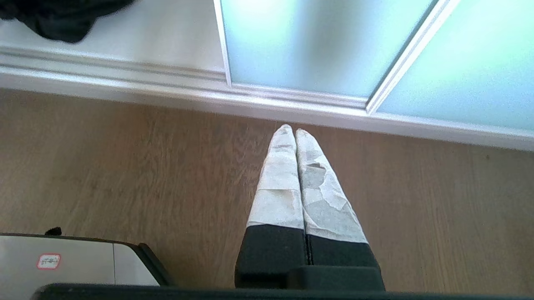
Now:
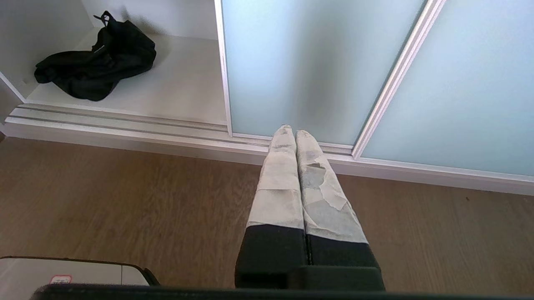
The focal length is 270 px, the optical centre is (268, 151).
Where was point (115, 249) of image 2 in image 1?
[113, 209]
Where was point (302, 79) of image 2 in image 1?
[315, 19]
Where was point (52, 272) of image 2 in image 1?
[41, 251]
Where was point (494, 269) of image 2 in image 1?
[504, 231]
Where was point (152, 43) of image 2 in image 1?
out of view
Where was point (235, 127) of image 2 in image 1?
[235, 78]
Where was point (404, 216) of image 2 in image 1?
[416, 175]
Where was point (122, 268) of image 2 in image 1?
[113, 247]
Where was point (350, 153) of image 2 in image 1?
[364, 107]
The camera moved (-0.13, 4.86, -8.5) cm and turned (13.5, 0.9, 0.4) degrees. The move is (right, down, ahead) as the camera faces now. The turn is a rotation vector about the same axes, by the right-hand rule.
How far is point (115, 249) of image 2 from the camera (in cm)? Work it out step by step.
In image 1: (113, 209)
Lens distortion: small
Without the rotation = (113, 209) rotated by (-13.5, -0.9, -0.4) degrees = (94, 283)
Parallax in y = 283 - 249 = 34 px
Pixels from centre = 283 - 151 = 132 px
Depth = (focal length * move down - pixels from centre * move ahead) / parallax = (270 * 4.86 - 132 * (-8.5)) / 34 = (1312.2 - (-1122)) / 34 = 2434.2 / 34 = 71.6 cm
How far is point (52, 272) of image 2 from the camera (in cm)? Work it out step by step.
In image 1: (41, 251)
Lens distortion: small
Without the rotation = (41, 251) rotated by (-13.5, -0.9, -0.4) degrees = (4, 336)
Parallax in y = 336 - 272 = 64 px
Pixels from centre = 336 - 151 = 185 px
Depth = (focal length * move down - pixels from centre * move ahead) / parallax = (270 * 4.86 - 185 * (-8.5)) / 64 = (1312.2 - (-1572.5)) / 64 = 2884.7 / 64 = 45.1 cm
